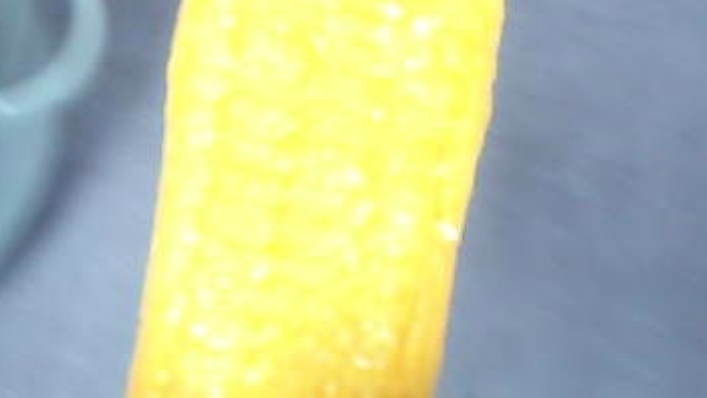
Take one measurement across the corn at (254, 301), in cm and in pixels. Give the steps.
True span ≈ 3.3 cm
Endpoints: (145, 286), (445, 328)
Span in the image = √((445 - 145)² + (328 - 286)²) = 303 px
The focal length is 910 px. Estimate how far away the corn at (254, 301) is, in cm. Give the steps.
Distance from the camera = focal length · true span / span in the image = 910 · 3.3 / 303 = 9.9 cm
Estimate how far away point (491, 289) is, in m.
0.435
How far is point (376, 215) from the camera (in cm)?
9.6
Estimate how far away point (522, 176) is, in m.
0.456
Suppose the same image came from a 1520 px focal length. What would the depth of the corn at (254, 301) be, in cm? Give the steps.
Distance from the camera = focal length · true span / span in the image = 1520 · 3.3 / 303 = 16.6 cm
